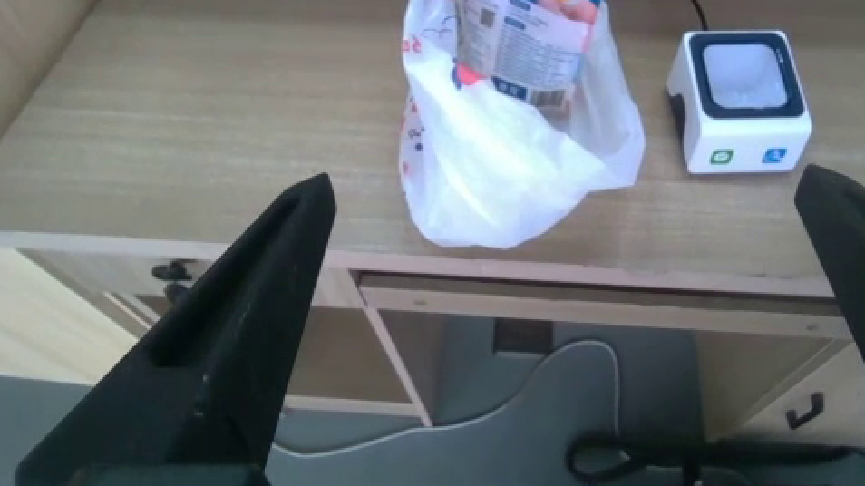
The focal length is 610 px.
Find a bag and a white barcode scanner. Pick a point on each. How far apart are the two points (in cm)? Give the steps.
Bag: pixel (501, 167), depth ≈ 37.7 cm
White barcode scanner: pixel (738, 106), depth ≈ 46.2 cm
Gap across the image ≈ 19.1 cm
Depth gap = 46.2 - 37.7 = 8.5 cm
Total distance = √(gap across the image² + depth gap²) = √(19.1² + 8.5²) = 20.9 cm
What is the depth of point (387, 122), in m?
0.526
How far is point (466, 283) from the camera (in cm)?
53.3
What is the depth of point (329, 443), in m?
1.037
